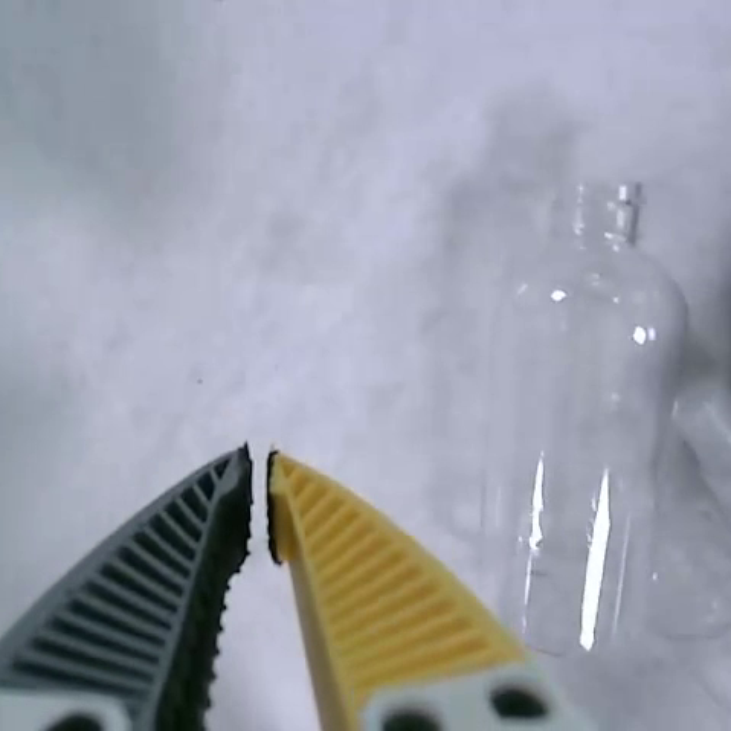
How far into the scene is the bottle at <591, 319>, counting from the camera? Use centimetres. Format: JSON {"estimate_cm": 17.7}
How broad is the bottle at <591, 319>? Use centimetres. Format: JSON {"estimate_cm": 4.8}
